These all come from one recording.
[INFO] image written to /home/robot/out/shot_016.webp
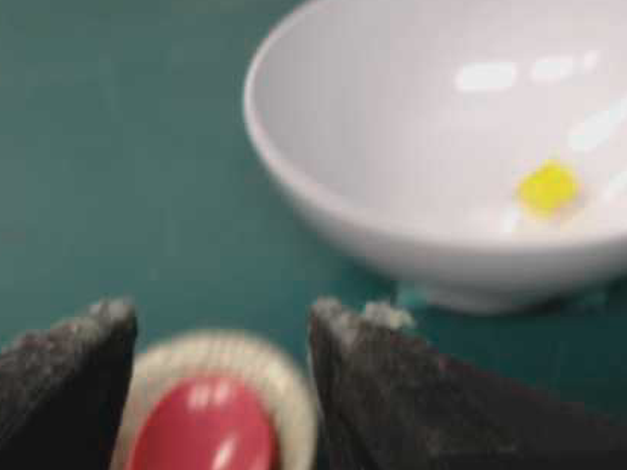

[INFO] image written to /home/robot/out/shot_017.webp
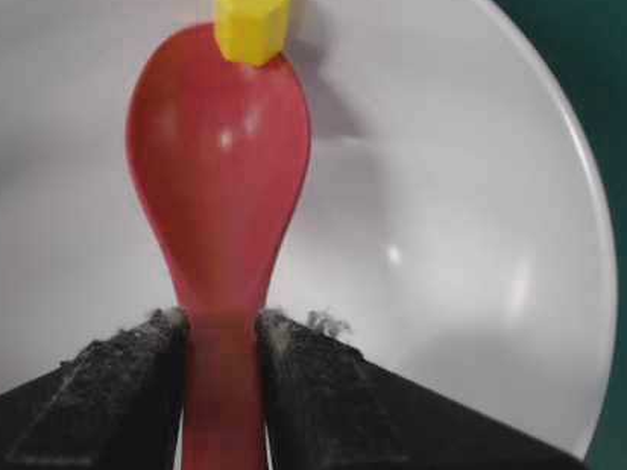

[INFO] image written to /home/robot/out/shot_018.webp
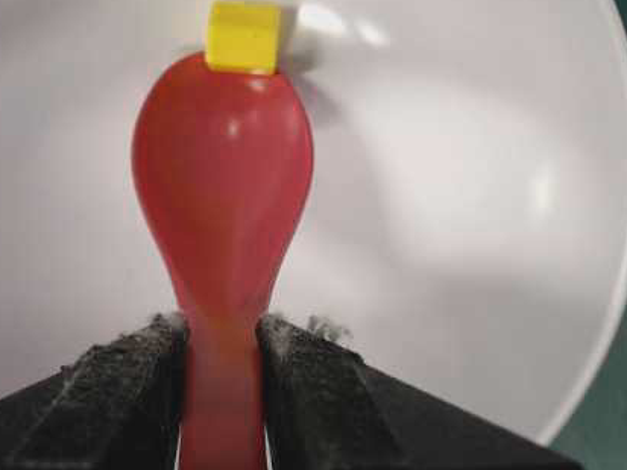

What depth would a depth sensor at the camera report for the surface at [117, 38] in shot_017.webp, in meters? Around 0.208 metres
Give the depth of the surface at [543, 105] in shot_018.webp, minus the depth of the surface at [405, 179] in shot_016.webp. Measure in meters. -0.163 metres
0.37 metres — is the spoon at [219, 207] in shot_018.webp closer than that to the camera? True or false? True
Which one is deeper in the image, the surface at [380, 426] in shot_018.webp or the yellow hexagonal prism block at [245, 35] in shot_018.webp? The yellow hexagonal prism block at [245, 35] in shot_018.webp
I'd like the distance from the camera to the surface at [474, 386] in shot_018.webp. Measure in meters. Around 0.195 metres
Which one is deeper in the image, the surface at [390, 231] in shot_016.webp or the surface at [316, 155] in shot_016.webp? The surface at [316, 155] in shot_016.webp
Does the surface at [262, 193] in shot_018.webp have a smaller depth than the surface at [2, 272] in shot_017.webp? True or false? True
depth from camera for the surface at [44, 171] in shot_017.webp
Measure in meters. Around 0.224 metres
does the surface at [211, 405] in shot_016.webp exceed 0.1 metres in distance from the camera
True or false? True
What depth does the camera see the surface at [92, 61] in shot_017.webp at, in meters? Around 0.211 metres
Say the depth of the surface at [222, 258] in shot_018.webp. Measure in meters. Around 0.175 metres
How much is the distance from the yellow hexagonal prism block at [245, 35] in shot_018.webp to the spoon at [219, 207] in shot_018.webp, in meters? Around 0.036 metres
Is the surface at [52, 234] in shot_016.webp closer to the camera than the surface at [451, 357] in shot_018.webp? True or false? False
